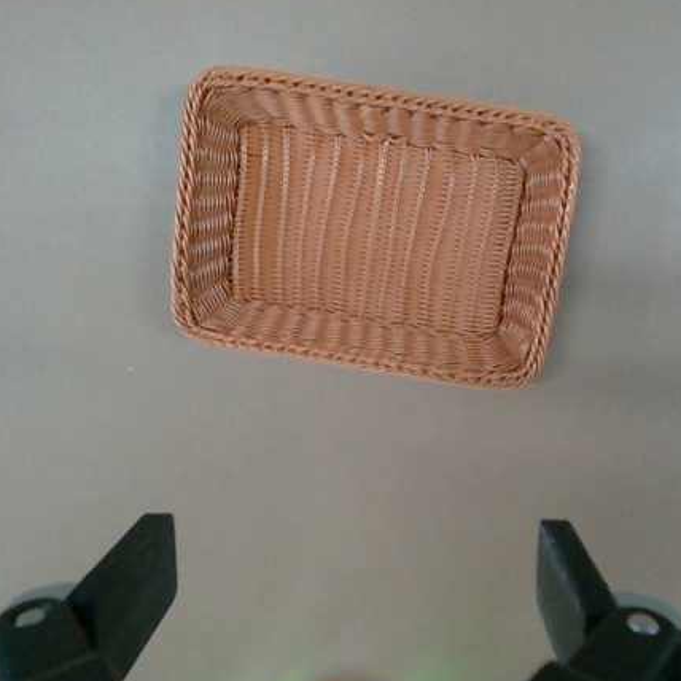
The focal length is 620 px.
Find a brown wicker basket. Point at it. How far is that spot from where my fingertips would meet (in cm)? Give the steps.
Where the fingertips would meet: pixel (357, 553), depth ≈ 16.4 cm
Brown wicker basket: pixel (368, 226), depth ≈ 60.2 cm
Ahead = object depth − fingertip depth = 60.2 − 16.4 = 43.8 cm
Right of the fingertips ≈ -1.7 cm
Down from the fingertips ≈ -15.3 cm
Straight-line distance = √(ahead² + right² + down²) = √(43.8² + (-1.7)² + (-15.3)²) = 46.4 cm
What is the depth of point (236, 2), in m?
0.571
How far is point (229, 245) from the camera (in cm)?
60.8
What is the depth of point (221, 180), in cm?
58.2
